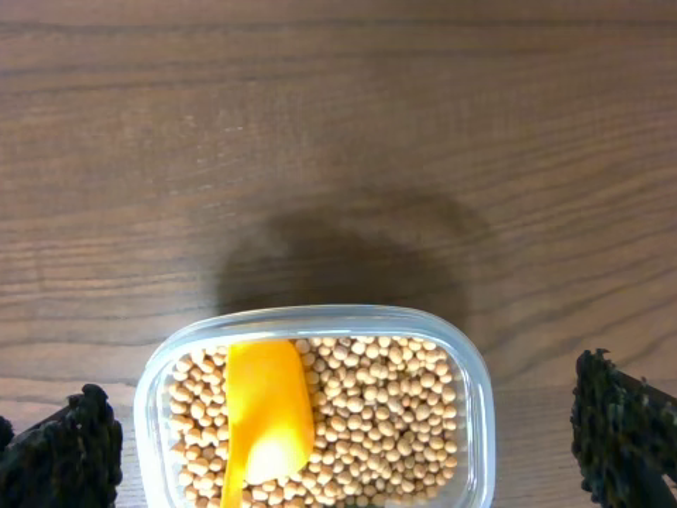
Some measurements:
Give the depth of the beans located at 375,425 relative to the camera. 22.5 centimetres
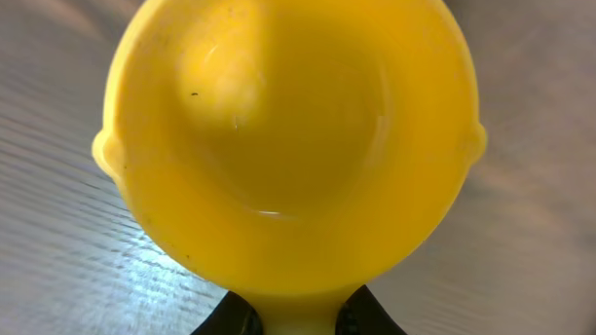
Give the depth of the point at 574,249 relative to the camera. 15.1 centimetres
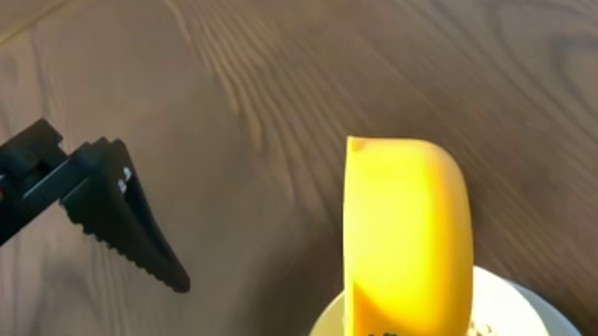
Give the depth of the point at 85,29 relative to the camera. 75.8 centimetres
